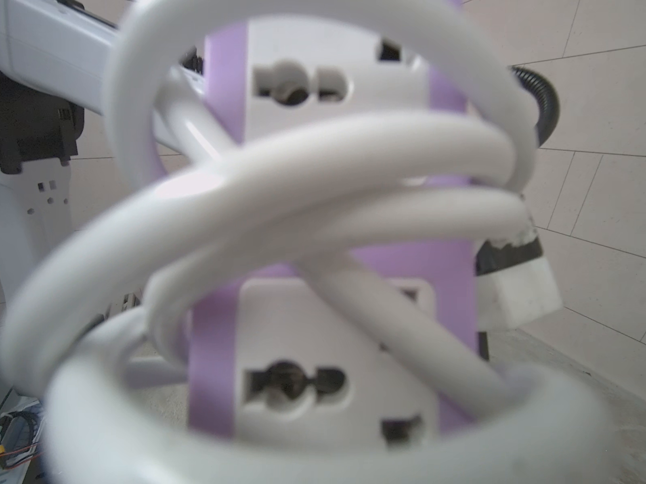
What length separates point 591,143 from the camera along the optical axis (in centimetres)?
44.6

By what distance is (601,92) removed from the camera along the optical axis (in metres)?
0.431

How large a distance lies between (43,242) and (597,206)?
29.67 inches

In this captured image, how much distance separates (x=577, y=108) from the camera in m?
0.457

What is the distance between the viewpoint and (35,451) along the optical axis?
32.1 cm

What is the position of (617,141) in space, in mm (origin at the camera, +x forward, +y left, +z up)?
(421, -455, 145)

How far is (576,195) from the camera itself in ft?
1.530

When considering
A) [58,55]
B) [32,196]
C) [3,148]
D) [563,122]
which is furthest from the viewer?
[563,122]

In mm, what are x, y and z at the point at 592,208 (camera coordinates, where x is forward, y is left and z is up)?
(452, -452, 52)

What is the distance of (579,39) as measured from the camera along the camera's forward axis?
44.9cm

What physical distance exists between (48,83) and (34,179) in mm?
105

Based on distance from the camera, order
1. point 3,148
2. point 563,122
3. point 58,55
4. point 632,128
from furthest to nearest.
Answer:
point 563,122, point 632,128, point 3,148, point 58,55

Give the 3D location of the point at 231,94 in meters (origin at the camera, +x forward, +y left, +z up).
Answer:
(0.057, 0.019, 0.028)

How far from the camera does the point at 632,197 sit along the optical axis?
412mm

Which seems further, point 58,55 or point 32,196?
point 32,196

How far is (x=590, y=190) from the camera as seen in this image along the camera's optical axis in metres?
0.451

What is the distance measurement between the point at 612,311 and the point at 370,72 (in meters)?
0.627

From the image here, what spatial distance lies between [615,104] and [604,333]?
346mm

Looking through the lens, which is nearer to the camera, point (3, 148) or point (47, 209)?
point (3, 148)

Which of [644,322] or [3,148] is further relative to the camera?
[644,322]

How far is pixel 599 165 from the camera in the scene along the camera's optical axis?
0.440 m

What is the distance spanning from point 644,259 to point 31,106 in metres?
0.759

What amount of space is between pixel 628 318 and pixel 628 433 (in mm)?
162
